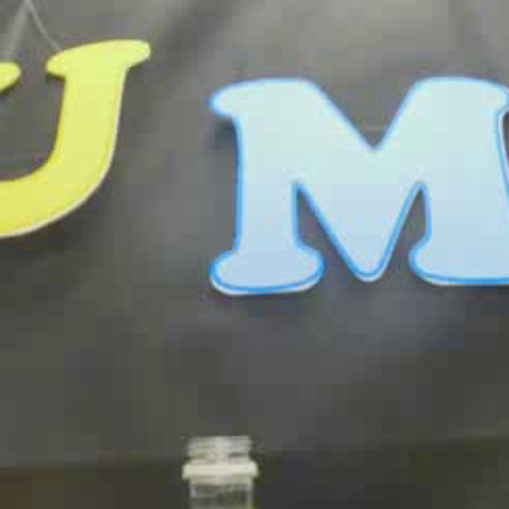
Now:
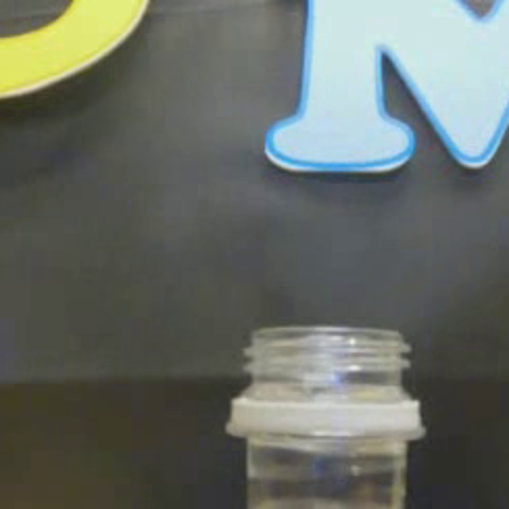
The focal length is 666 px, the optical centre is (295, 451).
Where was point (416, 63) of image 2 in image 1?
[323, 195]
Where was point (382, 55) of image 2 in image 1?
[297, 190]
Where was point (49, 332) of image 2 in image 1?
[55, 425]
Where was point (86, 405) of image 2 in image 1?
[87, 480]
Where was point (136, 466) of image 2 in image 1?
out of view
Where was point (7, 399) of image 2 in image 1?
[25, 477]
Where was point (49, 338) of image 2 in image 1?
[55, 430]
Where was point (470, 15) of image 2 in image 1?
[366, 145]
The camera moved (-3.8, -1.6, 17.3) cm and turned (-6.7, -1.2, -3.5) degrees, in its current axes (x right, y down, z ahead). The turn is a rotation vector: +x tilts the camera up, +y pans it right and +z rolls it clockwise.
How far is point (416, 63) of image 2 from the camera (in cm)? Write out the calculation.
Same point in image 1: (323, 195)
Lens distortion: too large to triangulate
Estimated depth ≈ 48.4 cm
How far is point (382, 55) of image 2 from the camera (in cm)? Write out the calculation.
Same point in image 1: (297, 190)
Lens distortion: too large to triangulate
Estimated depth ≈ 48.5 cm
